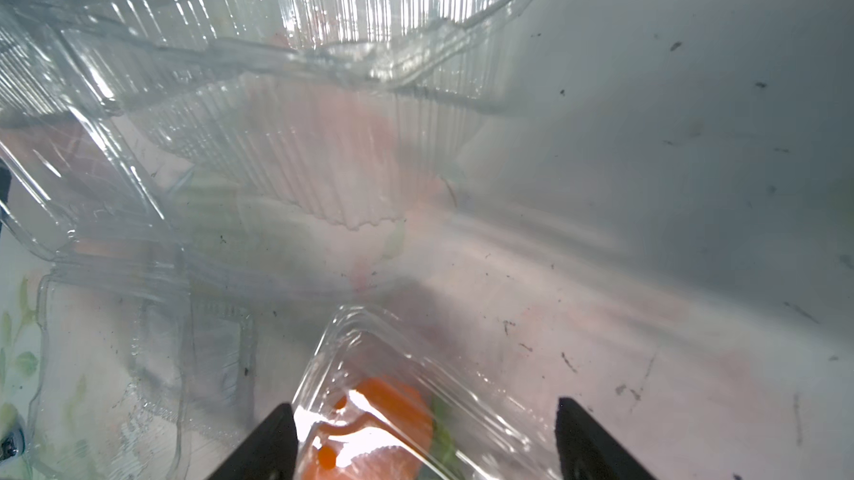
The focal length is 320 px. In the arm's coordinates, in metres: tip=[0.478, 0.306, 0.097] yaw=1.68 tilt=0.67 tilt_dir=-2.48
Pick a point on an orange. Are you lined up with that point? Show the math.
Orange: pixel (370, 478)
Going straight down, the gripper lands at: (478, 346)
Offset right in the image ≈ -0.067 m
Offset up in the image ≈ -0.078 m
Image right, in the arm's axes = (cos(yaw), sin(yaw)) = (cos(1.68), sin(1.68)) = (-0.109, 0.994)
Image up, in the arm's axes = (-sin(yaw), cos(yaw)) = (-0.994, -0.109)
Move = offset right × image right + offset up × image up = -0.067 × (-0.109, 0.994) + (-0.078) × (-0.994, -0.109) = (0.085, -0.058) m
Target = tip + move = (0.478, 0.306) + (0.085, -0.058) = (0.563, 0.248) m
Distance to move = √(0.085² + (-0.058)²) = 0.103 m
Lined up (within 0.02 m)? 0.103 ≥ 0.02, so no
